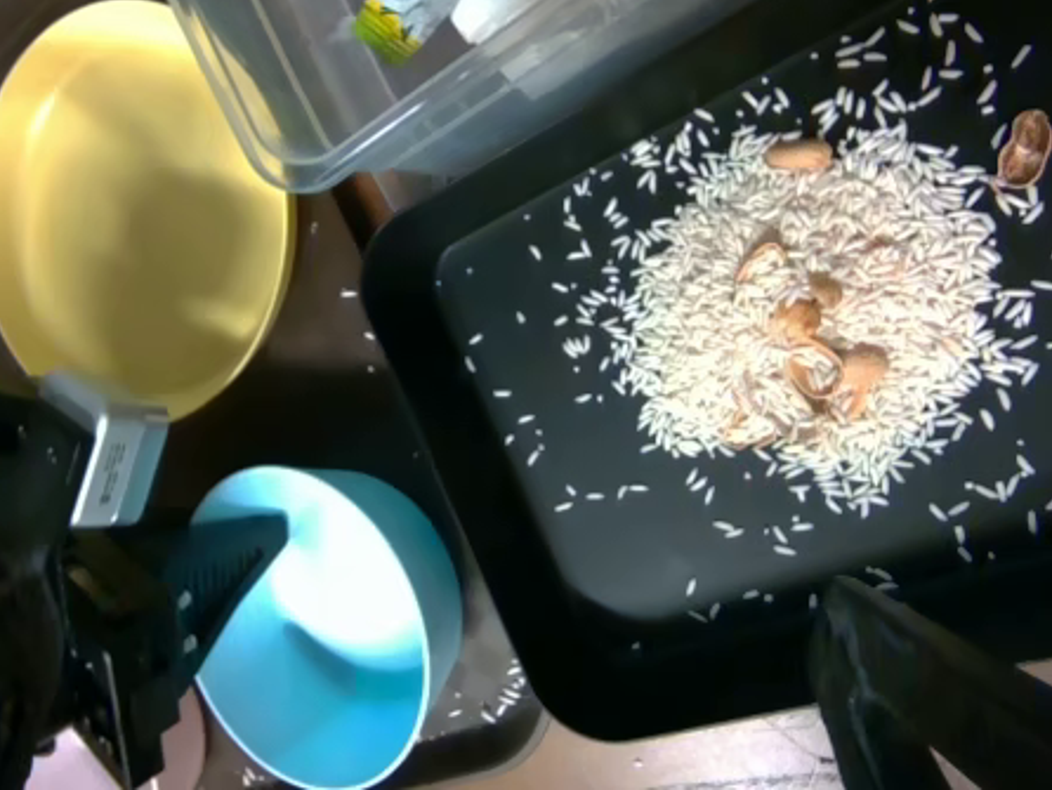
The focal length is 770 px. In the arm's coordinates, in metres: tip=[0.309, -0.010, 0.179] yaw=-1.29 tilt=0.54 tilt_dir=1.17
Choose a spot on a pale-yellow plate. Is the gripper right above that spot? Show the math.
Pale-yellow plate: at (135, 227)
Spot straight below the gripper: (654, 416)
Gap right in the image ~ -0.230 m
Gap up in the image ~ 0.071 m
Image right, in the arm's axes = (cos(yaw), sin(yaw)) = (cos(-1.29), sin(-1.29)) = (0.277, -0.961)
Image up, in the arm's axes = (-sin(yaw), cos(yaw)) = (0.961, 0.277)
Move = gap right * image right + gap up * image up = -0.230 * (0.277, -0.961) + 0.071 * (0.961, 0.277) = (0.005, 0.241) m
New position = tip + move = (0.309, -0.010) + (0.005, 0.241) = (0.314, 0.231) m
Length of the move = sqrt(0.005**2 + 0.241**2) = 0.241 m
Lined up (within 0.02 m)? 0.241 >= 0.02, so no
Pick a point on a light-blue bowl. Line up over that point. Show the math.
Light-blue bowl: at (329, 663)
Spot straight below the gripper: (654, 416)
Gap right in the image ~ -0.126 m
Gap up in the image ~ -0.112 m
Image right, in the arm's axes = (cos(yaw), sin(yaw)) = (cos(-1.29), sin(-1.29)) = (0.277, -0.961)
Image up, in the arm's axes = (-sin(yaw), cos(yaw)) = (0.961, 0.277)
Move = gap right * image right + gap up * image up = -0.126 * (0.277, -0.961) + (-0.112) * (0.961, 0.277) = (-0.143, 0.090) m
New position = tip + move = (0.309, -0.010) + (-0.143, 0.090) = (0.166, 0.080) m
Length of the move = sqrt((-0.143)**2 + 0.090**2) = 0.169 m
Lined up before the move (within 0.02 m)? 0.169 >= 0.02, so no
